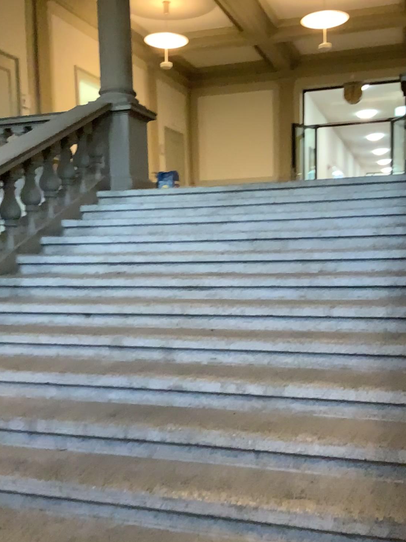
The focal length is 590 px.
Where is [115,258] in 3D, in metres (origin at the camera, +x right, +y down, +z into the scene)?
(-0.70, -0.10, 4.71)

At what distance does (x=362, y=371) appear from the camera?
291 centimetres

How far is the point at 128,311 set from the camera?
386 cm

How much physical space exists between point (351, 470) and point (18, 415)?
1.70 metres

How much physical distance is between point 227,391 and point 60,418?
863mm

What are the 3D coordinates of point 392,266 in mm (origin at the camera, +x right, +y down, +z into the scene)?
(1248, -26, 3829)

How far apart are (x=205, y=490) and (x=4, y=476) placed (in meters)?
0.94

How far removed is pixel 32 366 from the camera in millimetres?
3448

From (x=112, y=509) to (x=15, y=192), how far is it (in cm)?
319

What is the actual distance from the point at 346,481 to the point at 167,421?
920mm

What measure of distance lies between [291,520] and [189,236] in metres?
3.05

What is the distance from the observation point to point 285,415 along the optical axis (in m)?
2.72

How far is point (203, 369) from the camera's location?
3.18 meters

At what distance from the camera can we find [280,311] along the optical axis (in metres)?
3.53

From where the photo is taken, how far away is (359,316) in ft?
10.8

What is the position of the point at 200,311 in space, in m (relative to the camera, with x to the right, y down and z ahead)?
(-0.02, 0.25, 3.70)

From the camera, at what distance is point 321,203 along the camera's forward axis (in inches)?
194

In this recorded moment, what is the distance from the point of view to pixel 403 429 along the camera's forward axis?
8.23ft

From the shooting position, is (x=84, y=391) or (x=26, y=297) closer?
(x=84, y=391)
